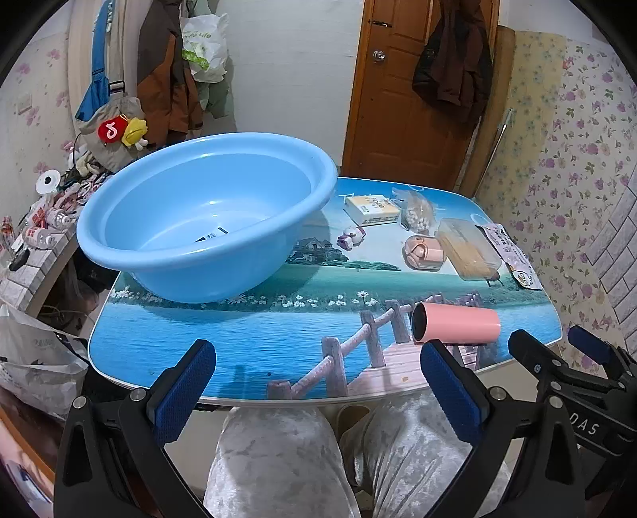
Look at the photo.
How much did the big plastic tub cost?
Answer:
The photo doesn't show what the tub cost, so I can't tell.
Is the light blue basin at <207, 215> at a shallower depth than the spot at <271, 285>?
Answer:
No
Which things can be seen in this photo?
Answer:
There is a blue basin, a pink cylinder, a small box, a clear plastic container and other small items on a table, with a wooden door, hanging clothes, bags, floral wallpaper, someone's legs and black gripper jaws around it.
How far does the spot at <193, 208> sit from the light blue basin at <207, 215>? I need it in m.
Answer:
0.023 m
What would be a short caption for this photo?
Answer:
Gripper view of a cluttered table indoors
